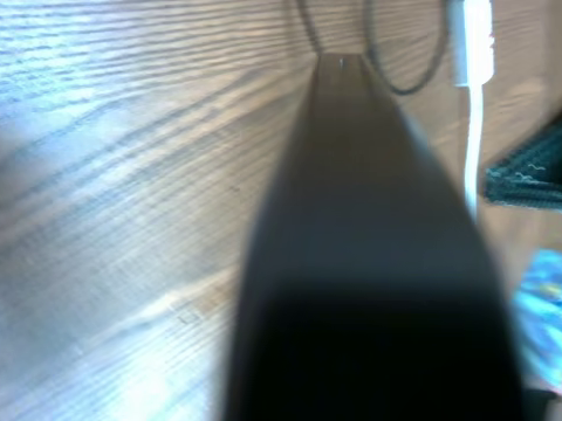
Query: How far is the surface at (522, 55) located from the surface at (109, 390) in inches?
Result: 30.3 in.
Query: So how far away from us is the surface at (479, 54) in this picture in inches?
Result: 18.1 in.
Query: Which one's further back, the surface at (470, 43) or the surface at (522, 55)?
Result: The surface at (522, 55).
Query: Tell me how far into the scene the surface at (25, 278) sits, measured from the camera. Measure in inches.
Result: 7.8 in.
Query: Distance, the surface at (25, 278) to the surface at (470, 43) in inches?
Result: 19.6 in.
